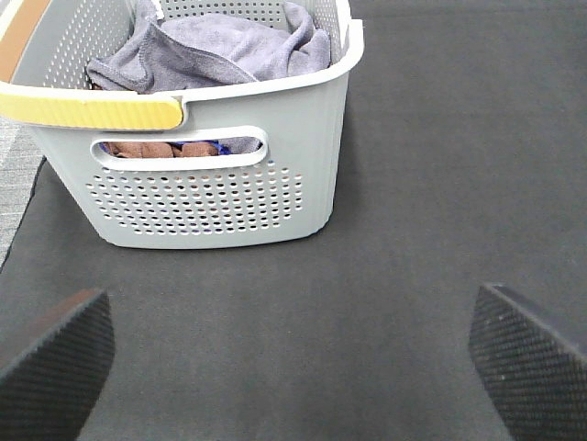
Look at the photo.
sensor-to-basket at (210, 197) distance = 362 mm
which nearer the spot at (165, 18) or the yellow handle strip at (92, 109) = the yellow handle strip at (92, 109)
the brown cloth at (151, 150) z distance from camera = 438 mm
